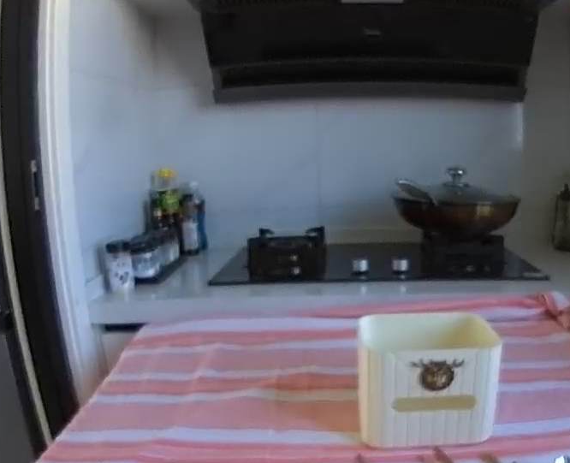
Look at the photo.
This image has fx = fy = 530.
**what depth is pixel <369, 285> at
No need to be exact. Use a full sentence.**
Along the camera's viewing axis, pixel <369, 285> is 109 cm out.

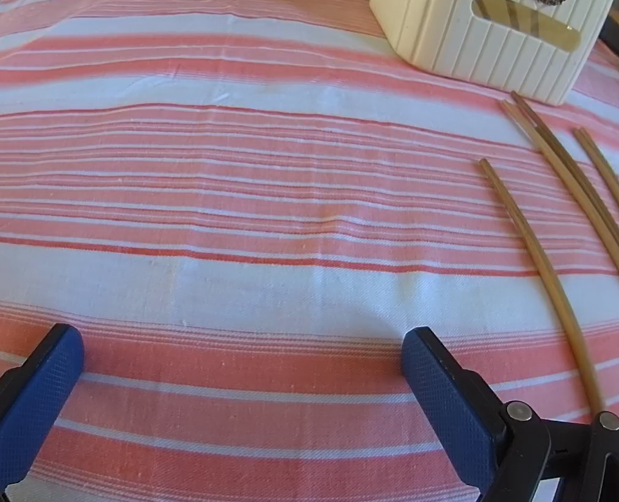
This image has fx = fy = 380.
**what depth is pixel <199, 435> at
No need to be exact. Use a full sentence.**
Along the camera's viewing axis, pixel <199, 435> is 9 cm out.

